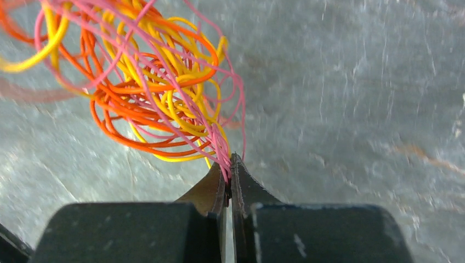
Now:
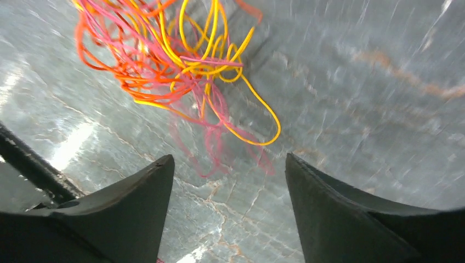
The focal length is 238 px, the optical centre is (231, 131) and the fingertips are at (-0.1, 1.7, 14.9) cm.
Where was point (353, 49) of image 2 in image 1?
[386, 145]
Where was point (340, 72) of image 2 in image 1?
[377, 166]
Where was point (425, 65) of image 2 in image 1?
[459, 153]
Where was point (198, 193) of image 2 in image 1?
out of view
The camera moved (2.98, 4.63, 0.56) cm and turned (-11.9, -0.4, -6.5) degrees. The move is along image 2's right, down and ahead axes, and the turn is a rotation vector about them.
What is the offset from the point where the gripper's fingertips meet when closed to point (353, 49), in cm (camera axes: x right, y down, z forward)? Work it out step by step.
Same point in image 1: (386, 145)
Lens distortion: small
Corrected for the turn = (386, 145) rotated by (11.9, 0.4, 6.5) degrees = (389, 113)
Disparity in y = 113 - 49 = 64 px
Pixels from centre = 113 - 131 = -18 px
Depth = (focal length * move down - pixels from centre * move ahead) / disparity = (238 * 4.63 - (-18) * 0.56) / 64 = (1101.94 - (-10.08)) / 64 = 1112.02 / 64 = 17.4 cm
Right of the camera ~ 9.1 cm
Down from the camera ~ -6.1 cm
From the fingertips = (right, down, depth) - fingertips = (9.1, -6.1, 17.4) - (-0.1, 1.7, 14.9) = (9.2, -7.8, 2.5) cm
Between the fingers? no
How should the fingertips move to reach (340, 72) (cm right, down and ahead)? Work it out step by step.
Same point in image 1: (377, 166)
Lens distortion: small
Corrected for the turn = (377, 166) rotated by (11.9, 0.4, 6.5) degrees = (375, 133)
Disparity in y = 133 - 72 = 61 px
Pixels from centre = 133 - 131 = 2 px
Depth = (focal length * move down - pixels from centre * move ahead) / disparity = (238 * 4.63 - 2 * 0.56) / 61 = (1101.94 - 1.12) / 61 = 1100.82 / 61 = 18.0 cm
Right of the camera = (x - centre x) * depth / focal length = (340 - 231) * 18.0 / 238 = 8.2 cm
Down from the camera = (y - centre y) * depth / focal length = (72 - 131) * 18.0 / 238 = -4.5 cm
From the fingertips = (right, down, depth) - fingertips = (8.2, -4.5, 18.0) - (-0.1, 1.7, 14.9) = (8.3, -6.2, 3.1) cm
Between the fingers? no
